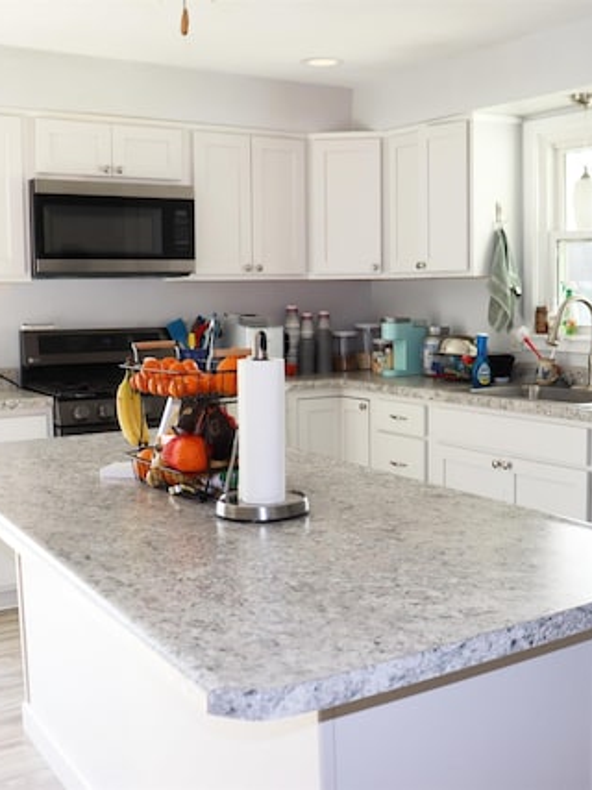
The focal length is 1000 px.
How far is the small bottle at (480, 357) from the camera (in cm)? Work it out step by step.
Opposite edges: (478, 334), (482, 387)
Actual size ≈ 24.6 cm
Apparent size = √((482 − 478)² + (387 − 334)²) = 53 px
Depth = focal length × actual size ÷ apparent size = 1000 × 24.6 ÷ 53 = 464.2 cm
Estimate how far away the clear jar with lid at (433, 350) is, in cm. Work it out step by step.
Opposite edges: (438, 325), (425, 375)
Actual size ≈ 26.2 cm
Apparent size = √((438 − 425)² + (375 − 325)²) = 52 px
Depth = focal length × actual size ÷ apparent size = 1000 × 26.2 ÷ 52 = 503.8 cm
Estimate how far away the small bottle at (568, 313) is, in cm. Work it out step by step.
Opposite edges: (569, 287), (569, 335)
Actual size ≈ 22.5 cm
Apparent size = 335 − 287 = 48 px
Depth = focal length × actual size ÷ apparent size = 1000 × 22.5 ÷ 48 = 468.8 cm
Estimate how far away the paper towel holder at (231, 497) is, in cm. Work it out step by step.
Opposite edges: (215, 503), (310, 503)
Actual size ≈ 18.7 cm
Apparent size = 310 − 215 = 95 px
Depth = focal length × actual size ÷ apparent size = 1000 × 18.7 ÷ 95 = 196.8 cm
